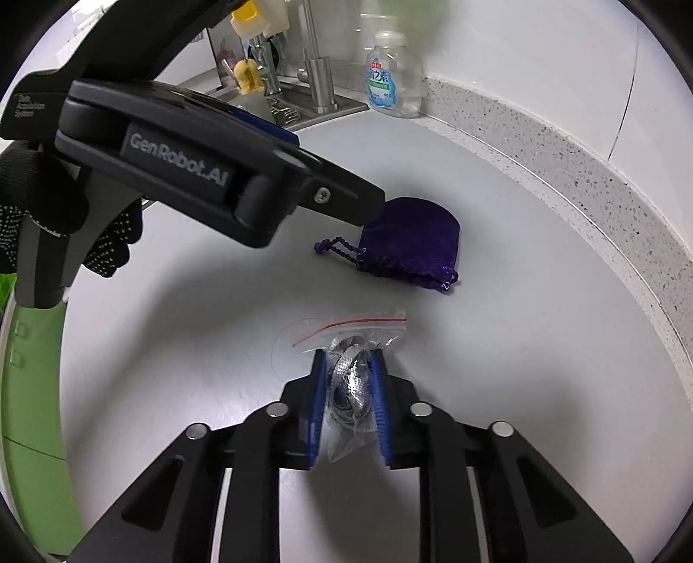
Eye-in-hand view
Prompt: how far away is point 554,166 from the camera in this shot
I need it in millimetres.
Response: 178

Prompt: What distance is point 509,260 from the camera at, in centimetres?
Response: 15.5

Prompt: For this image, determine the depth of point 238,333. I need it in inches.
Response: 5.8

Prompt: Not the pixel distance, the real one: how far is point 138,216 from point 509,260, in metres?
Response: 0.225

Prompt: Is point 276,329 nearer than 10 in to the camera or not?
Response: yep

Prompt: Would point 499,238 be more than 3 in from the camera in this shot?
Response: yep

